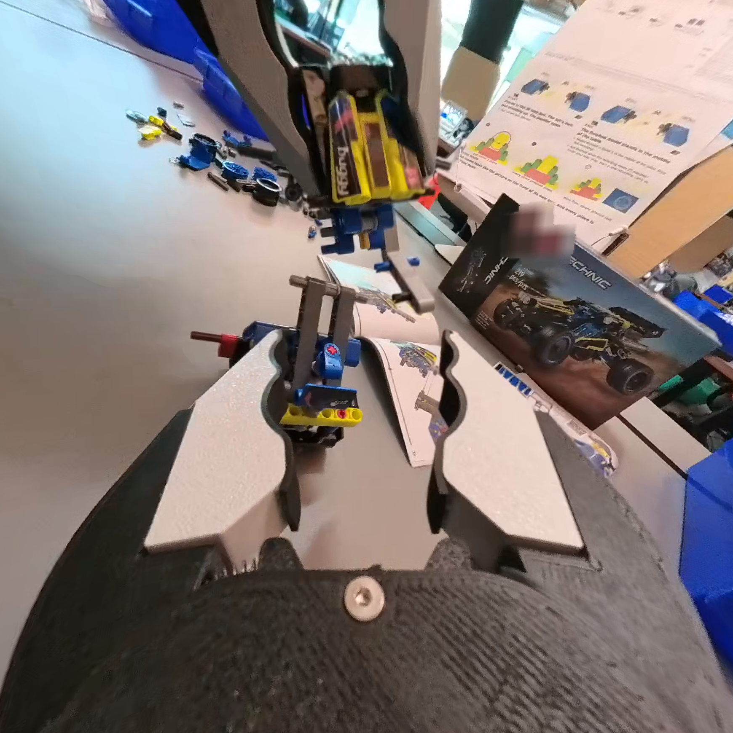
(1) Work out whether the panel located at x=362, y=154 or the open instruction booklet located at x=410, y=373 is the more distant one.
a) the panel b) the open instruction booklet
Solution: b
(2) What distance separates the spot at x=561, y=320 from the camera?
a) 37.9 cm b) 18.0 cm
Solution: a
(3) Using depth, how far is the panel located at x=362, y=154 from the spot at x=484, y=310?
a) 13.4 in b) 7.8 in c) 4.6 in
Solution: a
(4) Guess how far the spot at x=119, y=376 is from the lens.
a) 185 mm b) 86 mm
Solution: a
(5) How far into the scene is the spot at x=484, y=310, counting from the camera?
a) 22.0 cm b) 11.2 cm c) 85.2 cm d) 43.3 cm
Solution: d
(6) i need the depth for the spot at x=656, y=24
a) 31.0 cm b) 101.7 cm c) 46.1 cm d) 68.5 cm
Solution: c
